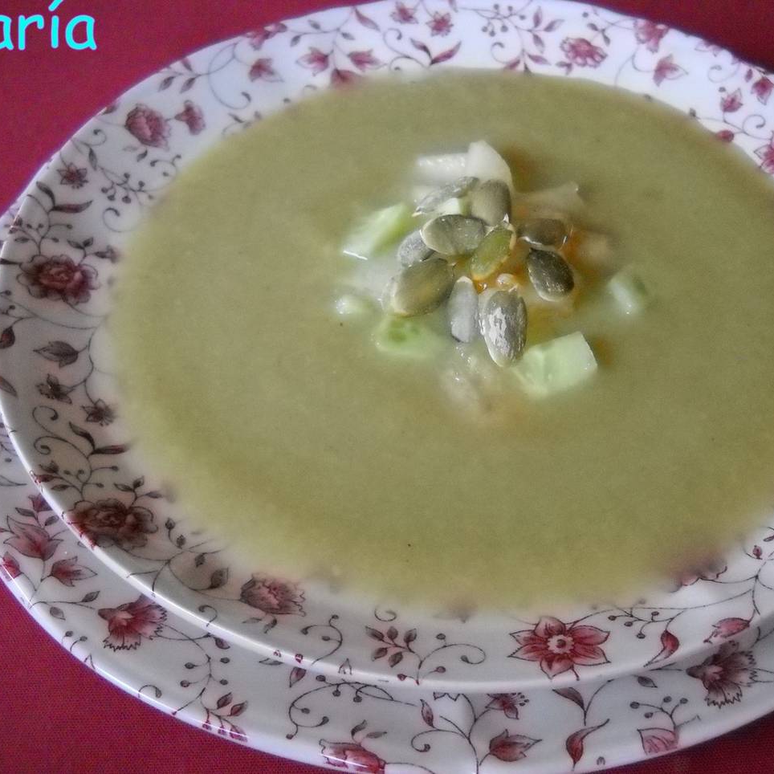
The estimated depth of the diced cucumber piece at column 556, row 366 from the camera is 12.3 inches.
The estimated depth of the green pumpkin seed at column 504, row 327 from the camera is 12.2 inches.
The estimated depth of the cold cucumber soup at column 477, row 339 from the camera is 12.6 inches.
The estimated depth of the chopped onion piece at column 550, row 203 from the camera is 13.5 inches.
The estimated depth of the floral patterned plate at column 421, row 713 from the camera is 10.8 inches.
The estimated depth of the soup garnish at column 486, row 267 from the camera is 12.4 inches.
